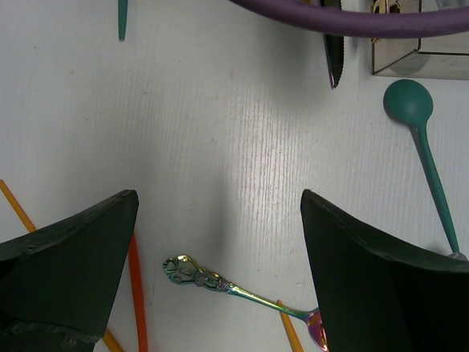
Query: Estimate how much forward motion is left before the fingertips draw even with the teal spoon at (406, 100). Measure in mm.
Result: about 143mm
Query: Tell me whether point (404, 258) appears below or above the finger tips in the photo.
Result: below
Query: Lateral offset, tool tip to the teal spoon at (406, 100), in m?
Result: right 0.165m
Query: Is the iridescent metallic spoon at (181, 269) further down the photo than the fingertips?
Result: yes
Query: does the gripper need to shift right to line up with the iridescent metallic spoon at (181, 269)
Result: no
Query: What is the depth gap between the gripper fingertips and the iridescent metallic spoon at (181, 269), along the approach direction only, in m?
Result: about 0.020m
